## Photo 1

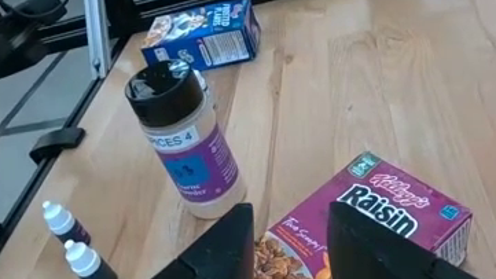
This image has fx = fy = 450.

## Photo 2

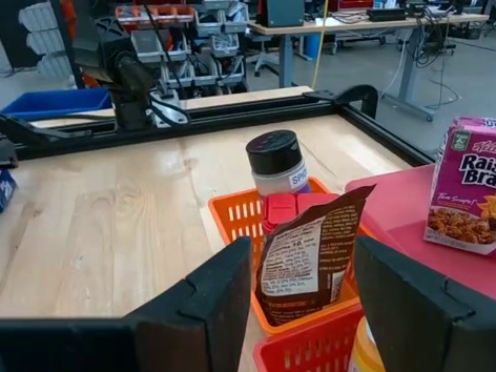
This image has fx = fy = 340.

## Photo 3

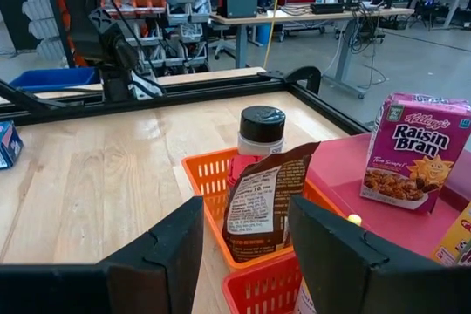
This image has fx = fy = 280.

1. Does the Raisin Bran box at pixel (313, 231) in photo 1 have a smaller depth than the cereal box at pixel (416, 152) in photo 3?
Yes.
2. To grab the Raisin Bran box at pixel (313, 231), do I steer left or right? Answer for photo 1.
Right.
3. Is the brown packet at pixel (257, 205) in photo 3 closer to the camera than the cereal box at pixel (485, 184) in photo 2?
Yes.
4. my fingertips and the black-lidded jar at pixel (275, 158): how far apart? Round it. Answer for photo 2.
Approx. 7 inches.
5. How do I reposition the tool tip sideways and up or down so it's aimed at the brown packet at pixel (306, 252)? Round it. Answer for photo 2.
1 inch right; 2 inches down.
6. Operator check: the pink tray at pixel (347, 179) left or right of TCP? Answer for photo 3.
Right.
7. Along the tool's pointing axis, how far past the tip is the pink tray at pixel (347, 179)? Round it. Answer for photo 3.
Approx. 9 inches.
